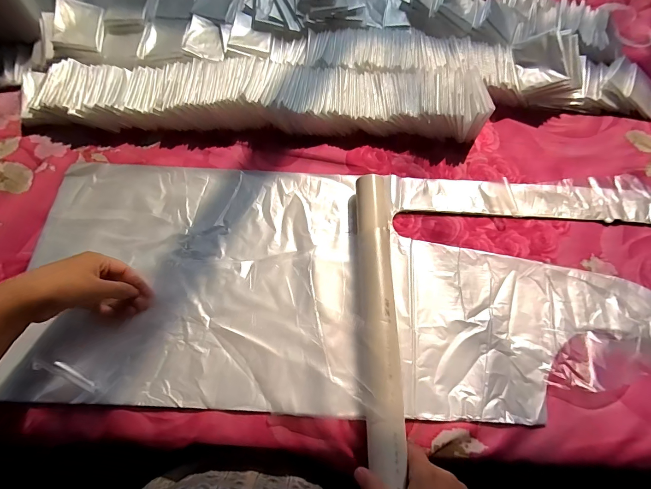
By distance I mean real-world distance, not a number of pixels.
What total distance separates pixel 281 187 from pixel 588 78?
20.45 inches

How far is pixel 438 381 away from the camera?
1.177 feet

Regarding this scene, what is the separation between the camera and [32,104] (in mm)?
452

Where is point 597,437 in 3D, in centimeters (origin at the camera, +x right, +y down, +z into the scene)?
(29.4, 20.9, 34.3)

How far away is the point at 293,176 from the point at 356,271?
6.77 inches

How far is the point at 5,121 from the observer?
1.526 feet

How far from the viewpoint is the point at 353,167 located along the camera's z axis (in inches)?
18.45

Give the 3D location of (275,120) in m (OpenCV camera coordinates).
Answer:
(-0.074, -0.181, 0.463)

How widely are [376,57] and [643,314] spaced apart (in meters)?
0.491

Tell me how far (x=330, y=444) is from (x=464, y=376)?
0.168m

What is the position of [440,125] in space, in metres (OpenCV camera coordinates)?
(0.164, -0.171, 0.454)

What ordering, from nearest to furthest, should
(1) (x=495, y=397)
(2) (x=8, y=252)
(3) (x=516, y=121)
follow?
(1) (x=495, y=397)
(2) (x=8, y=252)
(3) (x=516, y=121)

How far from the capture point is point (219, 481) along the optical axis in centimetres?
35.1

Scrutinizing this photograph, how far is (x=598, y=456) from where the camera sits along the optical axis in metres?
0.338

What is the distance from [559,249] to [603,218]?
0.084m

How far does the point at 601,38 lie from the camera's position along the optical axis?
514 mm

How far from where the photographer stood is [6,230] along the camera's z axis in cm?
41.5

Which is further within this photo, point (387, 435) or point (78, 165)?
point (78, 165)

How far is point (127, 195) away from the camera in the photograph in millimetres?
443

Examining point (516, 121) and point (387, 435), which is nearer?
point (387, 435)

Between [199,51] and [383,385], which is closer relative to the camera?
[383,385]

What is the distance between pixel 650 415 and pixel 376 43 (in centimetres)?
59.6

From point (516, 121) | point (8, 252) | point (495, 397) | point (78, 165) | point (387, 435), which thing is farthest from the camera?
point (516, 121)
